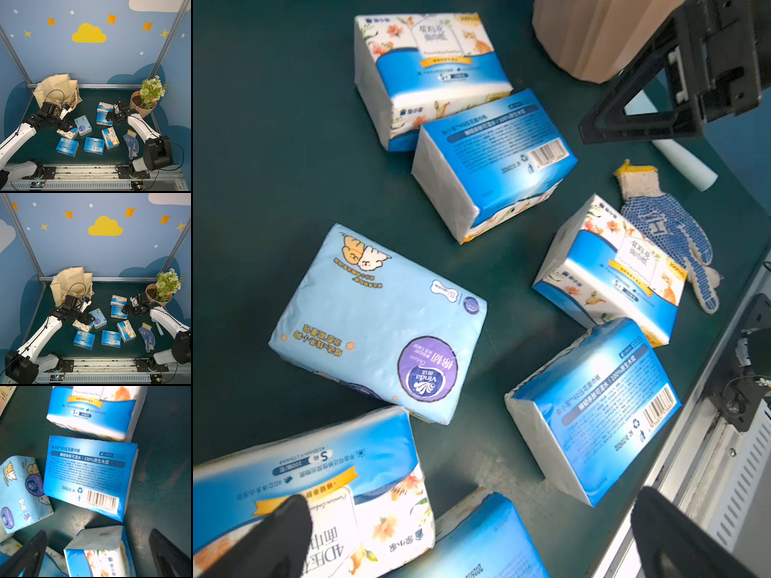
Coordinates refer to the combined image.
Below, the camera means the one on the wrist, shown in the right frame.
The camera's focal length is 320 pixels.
The purple circle located at (429,368), left of the hand or right of it? Left.
How far is it, along the gripper's heading, from the fingertips to the purple circle located at (429,368)? Use centimetres. 12.7 centimetres.
